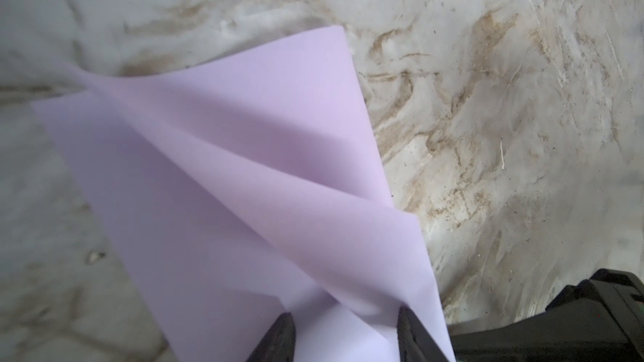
Query: Which direction and how far sideways to align the fingertips with the lilac paper sheet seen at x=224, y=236 (millimeters)?
Result: Left by 41 mm.
Query: how far ahead along the gripper direction is the lilac paper sheet
(in millimeters)
Result: 8 mm.
